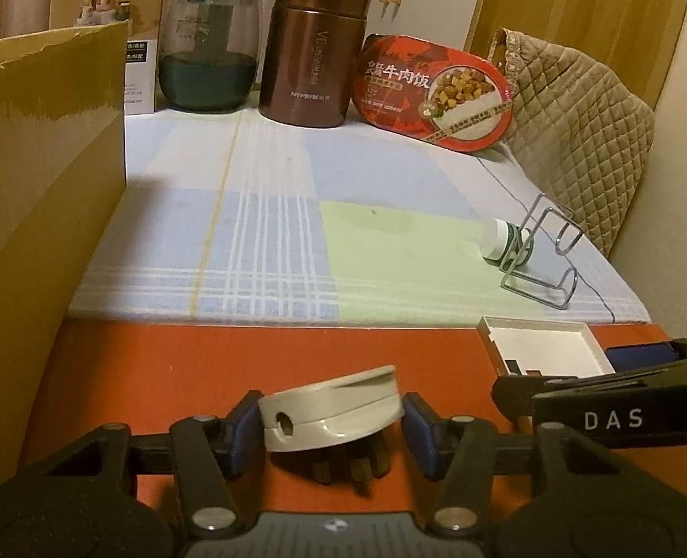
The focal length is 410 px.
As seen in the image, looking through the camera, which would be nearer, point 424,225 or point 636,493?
point 636,493

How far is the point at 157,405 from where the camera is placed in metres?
0.156

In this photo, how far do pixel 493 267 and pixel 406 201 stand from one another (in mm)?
99

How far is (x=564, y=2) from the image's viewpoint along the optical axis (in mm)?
504

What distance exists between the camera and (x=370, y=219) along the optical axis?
312 mm

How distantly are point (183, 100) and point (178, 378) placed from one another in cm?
38.7

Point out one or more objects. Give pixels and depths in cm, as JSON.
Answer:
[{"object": "cardboard box", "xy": [9, 182], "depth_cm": 11.0}, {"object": "white plug adapter", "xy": [326, 416], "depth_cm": 12.1}, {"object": "red table", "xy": [180, 358], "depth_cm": 17.8}]

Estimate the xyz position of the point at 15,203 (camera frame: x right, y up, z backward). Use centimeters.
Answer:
(-12.2, 3.0, -11.7)

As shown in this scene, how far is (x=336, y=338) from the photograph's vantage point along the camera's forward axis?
0.684 feet

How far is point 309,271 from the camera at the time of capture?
247 millimetres

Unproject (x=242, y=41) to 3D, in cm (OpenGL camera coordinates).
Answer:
(-11.7, 28.0, -41.7)

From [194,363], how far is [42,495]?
12.7cm

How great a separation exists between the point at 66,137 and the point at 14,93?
0.061 metres

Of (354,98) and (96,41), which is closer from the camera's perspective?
(96,41)

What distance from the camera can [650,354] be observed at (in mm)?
194

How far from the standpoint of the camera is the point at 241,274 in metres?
0.232

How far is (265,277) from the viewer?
23.5 centimetres

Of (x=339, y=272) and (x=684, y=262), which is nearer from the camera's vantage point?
(x=339, y=272)
